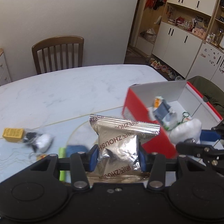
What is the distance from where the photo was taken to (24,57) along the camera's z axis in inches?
34.83

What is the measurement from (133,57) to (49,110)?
2538 millimetres

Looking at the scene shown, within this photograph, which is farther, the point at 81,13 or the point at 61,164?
the point at 81,13

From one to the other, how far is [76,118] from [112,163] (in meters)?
0.275

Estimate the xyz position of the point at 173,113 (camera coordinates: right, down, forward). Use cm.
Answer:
(18.0, 0.2, 34.9)

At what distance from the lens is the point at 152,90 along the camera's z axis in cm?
39.0

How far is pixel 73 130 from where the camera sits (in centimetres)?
34.6

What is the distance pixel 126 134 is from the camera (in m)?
0.138

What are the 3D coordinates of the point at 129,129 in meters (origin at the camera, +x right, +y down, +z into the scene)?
(0.019, 0.020, 0.139)

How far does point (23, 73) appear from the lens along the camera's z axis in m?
0.982

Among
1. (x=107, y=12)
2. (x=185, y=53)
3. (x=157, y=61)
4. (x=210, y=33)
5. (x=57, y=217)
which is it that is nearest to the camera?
(x=57, y=217)

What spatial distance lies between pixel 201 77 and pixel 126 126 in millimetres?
877

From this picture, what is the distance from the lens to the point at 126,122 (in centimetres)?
14.9

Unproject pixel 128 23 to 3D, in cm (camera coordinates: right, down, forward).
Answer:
(15.1, -91.6, 109.3)

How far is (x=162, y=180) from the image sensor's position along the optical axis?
0.058 metres

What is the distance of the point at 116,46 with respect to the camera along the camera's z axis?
4.144ft

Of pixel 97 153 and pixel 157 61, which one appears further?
pixel 157 61

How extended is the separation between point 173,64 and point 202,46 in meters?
0.700

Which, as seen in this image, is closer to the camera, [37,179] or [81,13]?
[37,179]

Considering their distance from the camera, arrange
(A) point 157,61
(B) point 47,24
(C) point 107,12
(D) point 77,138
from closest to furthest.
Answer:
(D) point 77,138 → (B) point 47,24 → (C) point 107,12 → (A) point 157,61

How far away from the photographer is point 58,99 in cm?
41.9

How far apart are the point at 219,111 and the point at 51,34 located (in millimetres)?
1412

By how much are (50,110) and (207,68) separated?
81.17 inches
